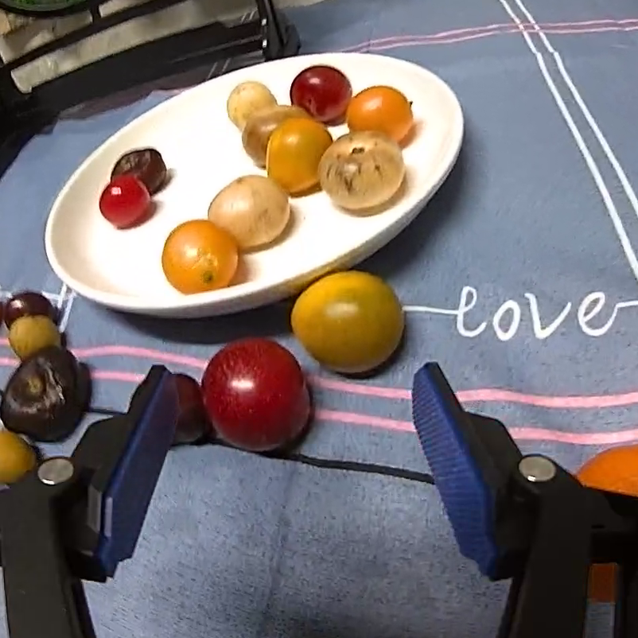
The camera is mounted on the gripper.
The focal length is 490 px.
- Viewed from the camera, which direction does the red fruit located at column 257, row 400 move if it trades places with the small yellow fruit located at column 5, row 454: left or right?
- Left
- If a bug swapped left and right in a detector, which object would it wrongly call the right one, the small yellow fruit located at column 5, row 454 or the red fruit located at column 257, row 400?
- The small yellow fruit
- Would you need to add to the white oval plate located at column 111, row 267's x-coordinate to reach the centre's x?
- Yes
